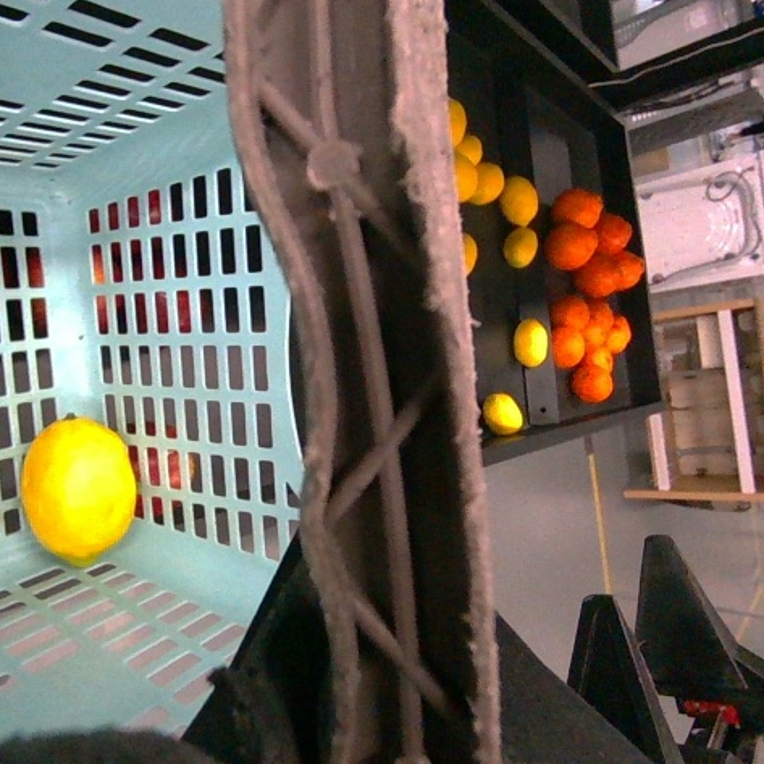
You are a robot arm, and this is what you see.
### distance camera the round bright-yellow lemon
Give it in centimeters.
27.0

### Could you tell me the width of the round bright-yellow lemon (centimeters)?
5.9

